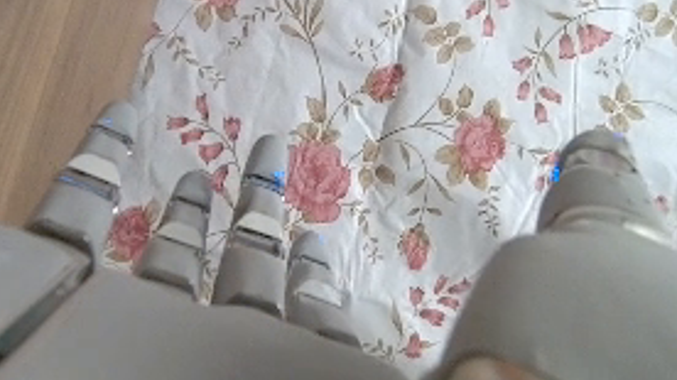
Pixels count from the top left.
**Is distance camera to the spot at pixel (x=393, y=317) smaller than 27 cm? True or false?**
False.

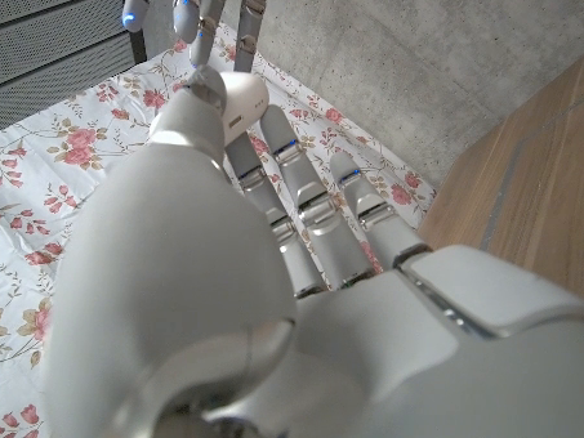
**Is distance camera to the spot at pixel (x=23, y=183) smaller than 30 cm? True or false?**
False.

